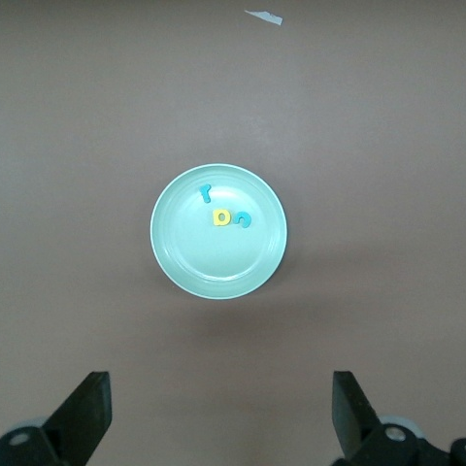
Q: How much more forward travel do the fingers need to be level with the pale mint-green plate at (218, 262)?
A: Around 404 millimeters forward.
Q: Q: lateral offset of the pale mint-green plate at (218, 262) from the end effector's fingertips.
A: Something like 32 millimeters left.
